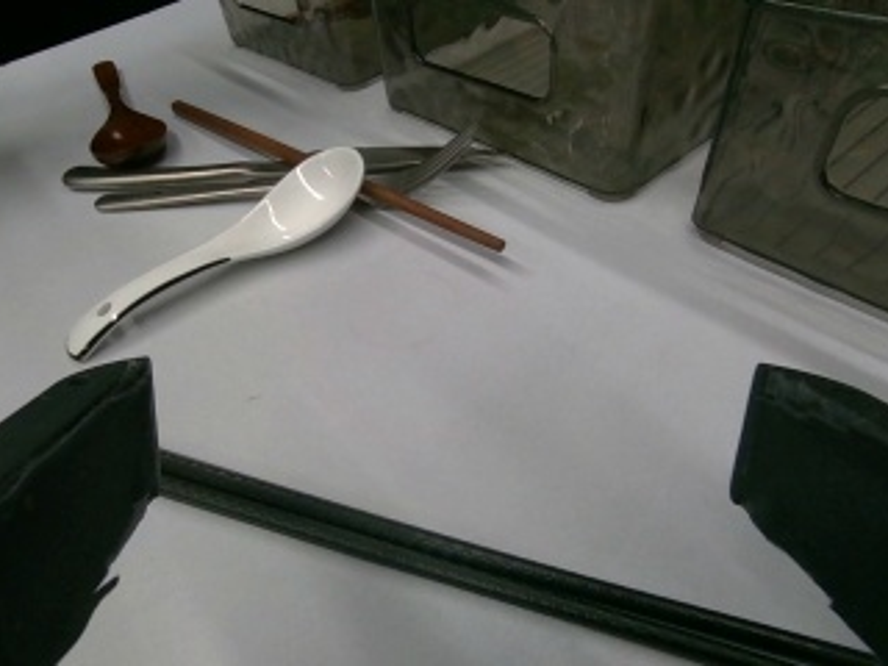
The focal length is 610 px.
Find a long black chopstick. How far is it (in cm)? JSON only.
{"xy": [695, 631], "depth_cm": 12.7}
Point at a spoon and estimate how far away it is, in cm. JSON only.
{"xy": [306, 201], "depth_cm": 24.2}
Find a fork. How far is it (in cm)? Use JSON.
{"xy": [120, 201], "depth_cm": 29.5}
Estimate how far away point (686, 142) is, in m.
0.239
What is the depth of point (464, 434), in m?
0.173
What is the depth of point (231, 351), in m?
0.213
